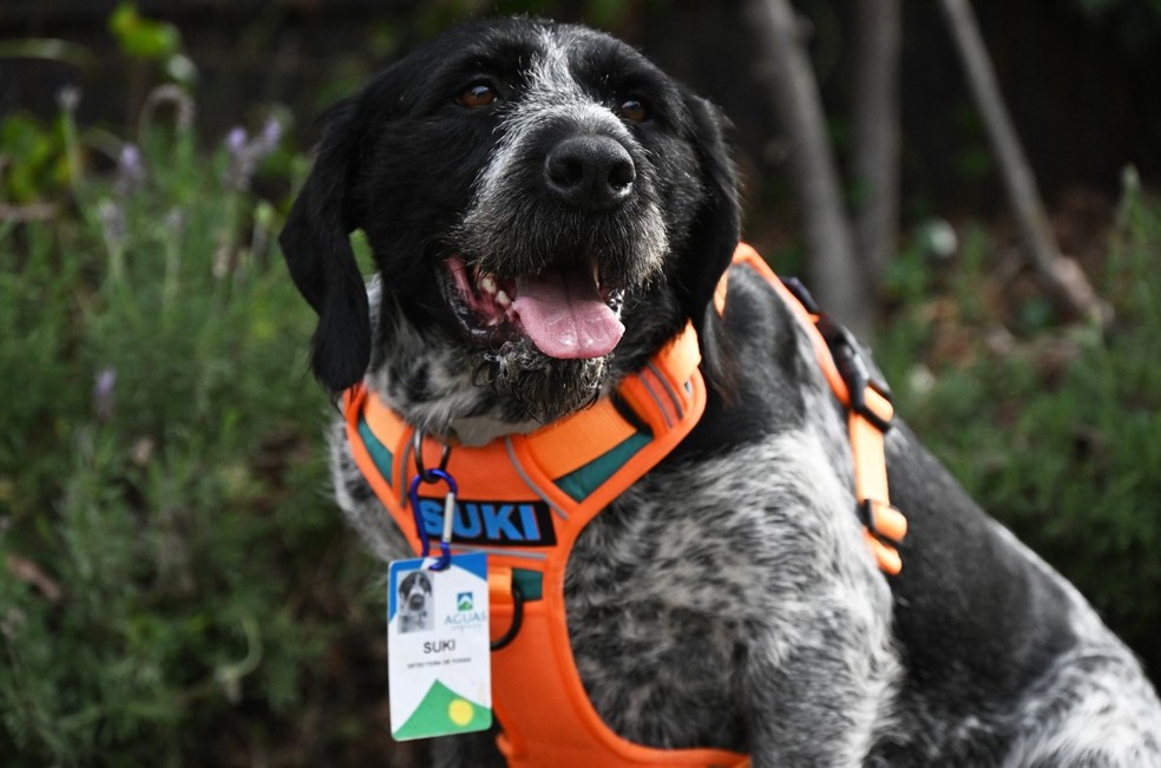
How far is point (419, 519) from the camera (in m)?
2.277
